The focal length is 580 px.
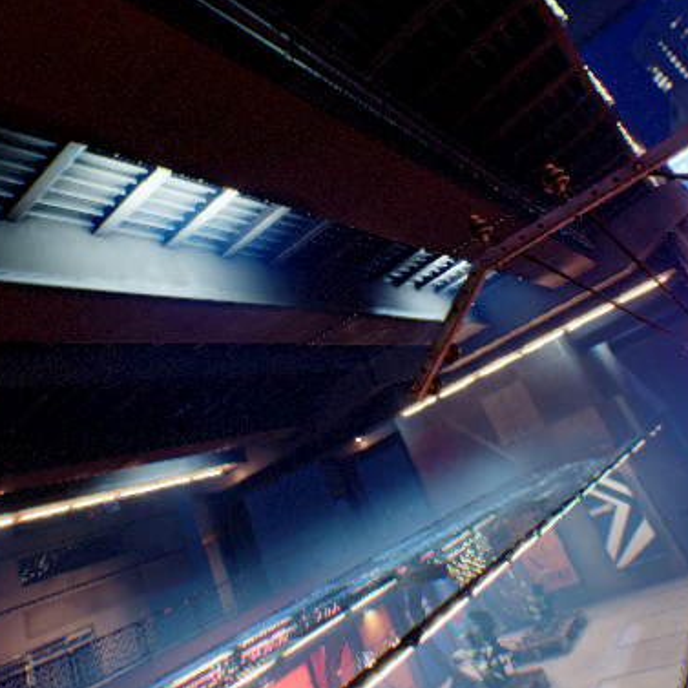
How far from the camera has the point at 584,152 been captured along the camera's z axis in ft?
58.0

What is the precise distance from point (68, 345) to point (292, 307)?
6332 mm

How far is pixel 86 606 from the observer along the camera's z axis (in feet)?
136

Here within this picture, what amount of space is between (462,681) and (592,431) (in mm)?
14525

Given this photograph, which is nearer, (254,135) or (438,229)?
(254,135)

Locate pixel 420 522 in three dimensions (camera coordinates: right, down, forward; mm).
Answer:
(4587, 10522, 37940)

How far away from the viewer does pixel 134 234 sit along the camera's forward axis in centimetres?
1205

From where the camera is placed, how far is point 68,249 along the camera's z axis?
34.5 ft

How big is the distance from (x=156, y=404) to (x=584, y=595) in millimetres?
26542

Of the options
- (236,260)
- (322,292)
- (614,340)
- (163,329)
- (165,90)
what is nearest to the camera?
(165,90)

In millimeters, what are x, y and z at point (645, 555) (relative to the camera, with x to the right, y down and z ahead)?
(15536, 10591, 32887)

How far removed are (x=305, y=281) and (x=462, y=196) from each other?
17.6 feet

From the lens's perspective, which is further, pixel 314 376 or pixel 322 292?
pixel 314 376

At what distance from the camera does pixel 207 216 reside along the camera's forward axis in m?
12.1

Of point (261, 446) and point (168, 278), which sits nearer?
point (168, 278)

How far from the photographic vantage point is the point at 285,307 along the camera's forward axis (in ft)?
50.4

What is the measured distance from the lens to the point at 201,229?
43.2ft

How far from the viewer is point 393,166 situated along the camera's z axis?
35.3ft

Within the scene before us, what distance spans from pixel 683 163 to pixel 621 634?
4231cm

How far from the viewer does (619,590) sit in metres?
34.4

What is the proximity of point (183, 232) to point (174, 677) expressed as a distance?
9992 millimetres

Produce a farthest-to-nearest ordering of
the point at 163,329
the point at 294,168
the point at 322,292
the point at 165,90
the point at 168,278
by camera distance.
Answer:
the point at 322,292
the point at 163,329
the point at 168,278
the point at 294,168
the point at 165,90

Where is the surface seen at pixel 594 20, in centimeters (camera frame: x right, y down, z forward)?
(1647, -2139, 3626)
